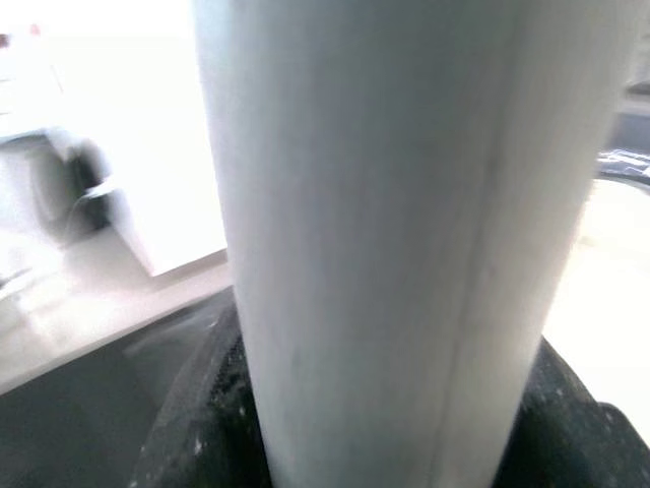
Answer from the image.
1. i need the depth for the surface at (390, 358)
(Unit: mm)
54 millimetres
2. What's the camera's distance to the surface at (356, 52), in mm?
40 millimetres
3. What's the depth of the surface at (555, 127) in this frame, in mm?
45 millimetres
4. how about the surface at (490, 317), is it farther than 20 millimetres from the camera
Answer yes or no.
yes
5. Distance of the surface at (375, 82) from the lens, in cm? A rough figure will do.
4 centimetres
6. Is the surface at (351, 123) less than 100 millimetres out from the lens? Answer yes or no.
yes
